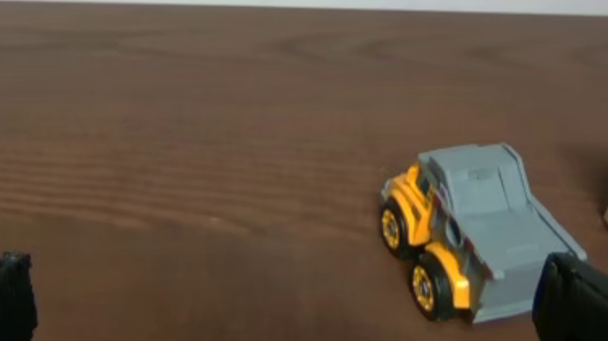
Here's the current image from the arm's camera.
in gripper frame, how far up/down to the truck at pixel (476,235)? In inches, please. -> Down by 4 inches.
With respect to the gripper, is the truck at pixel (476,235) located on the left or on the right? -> Right.
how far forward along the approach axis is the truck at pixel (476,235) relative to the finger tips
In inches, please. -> 5 inches.
